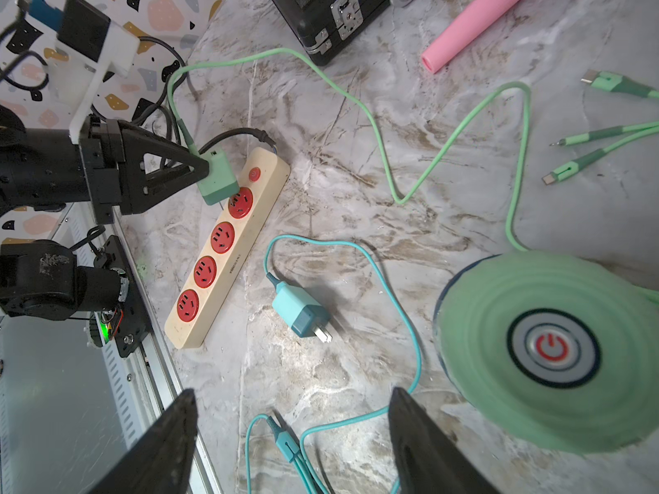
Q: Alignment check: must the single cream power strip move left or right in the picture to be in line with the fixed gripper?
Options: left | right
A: right
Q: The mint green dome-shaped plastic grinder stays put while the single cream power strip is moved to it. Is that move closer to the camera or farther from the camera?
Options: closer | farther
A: closer
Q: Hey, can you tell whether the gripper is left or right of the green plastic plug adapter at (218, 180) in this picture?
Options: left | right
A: right
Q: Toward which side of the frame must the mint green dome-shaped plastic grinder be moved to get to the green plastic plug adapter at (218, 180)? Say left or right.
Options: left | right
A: left
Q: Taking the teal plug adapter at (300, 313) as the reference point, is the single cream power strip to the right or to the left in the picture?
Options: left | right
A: left
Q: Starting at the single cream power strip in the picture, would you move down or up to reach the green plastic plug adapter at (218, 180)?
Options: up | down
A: up
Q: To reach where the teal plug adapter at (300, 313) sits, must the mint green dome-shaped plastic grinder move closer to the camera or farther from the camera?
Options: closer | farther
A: farther
